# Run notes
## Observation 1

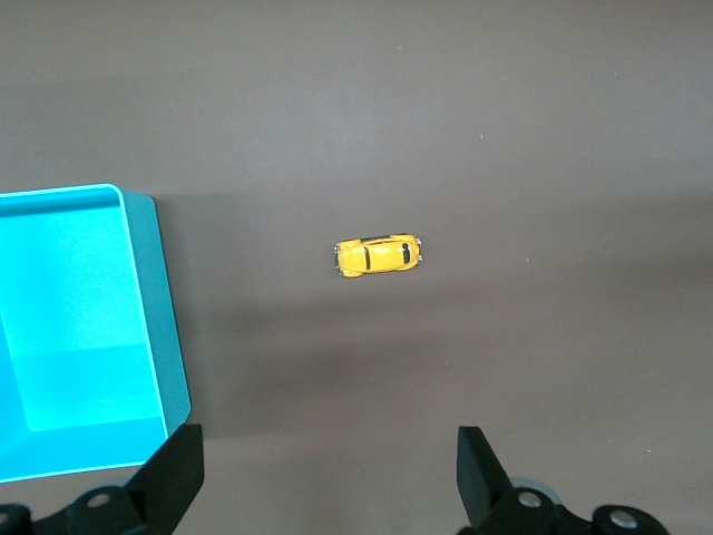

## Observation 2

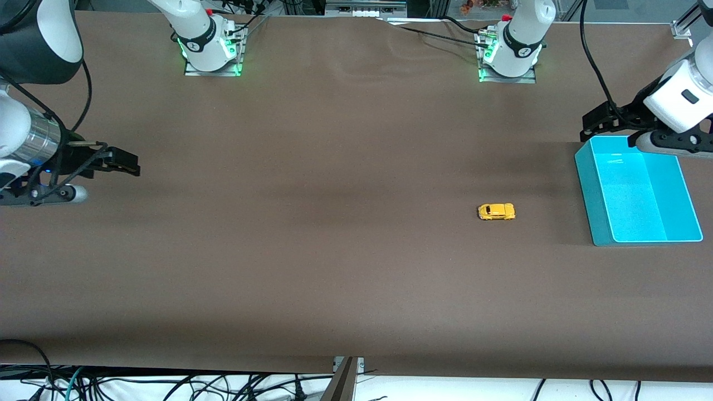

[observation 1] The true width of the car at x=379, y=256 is 4.5 centimeters.
